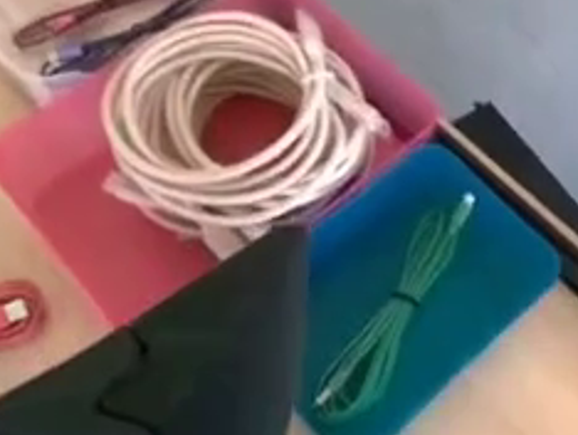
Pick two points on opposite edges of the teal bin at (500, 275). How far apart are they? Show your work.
Actual size ≈ 13.4 cm
Opposite edges: (320, 223), (460, 369)
Size in pixels = √((460 - 320)² + (369 - 223)²) = 202 px
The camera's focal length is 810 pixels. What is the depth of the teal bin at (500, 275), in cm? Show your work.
Depth = focal length · actual size / size in pixels = 810 · 13.4 / 202 = 53.7 cm
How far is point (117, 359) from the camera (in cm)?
6.8
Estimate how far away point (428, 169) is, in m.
0.546
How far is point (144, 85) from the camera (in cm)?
52.3
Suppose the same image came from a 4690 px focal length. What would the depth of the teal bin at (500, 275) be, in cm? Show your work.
Depth = focal length · actual size / size in pixels = 4690 · 13.4 / 202 = 311.1 cm
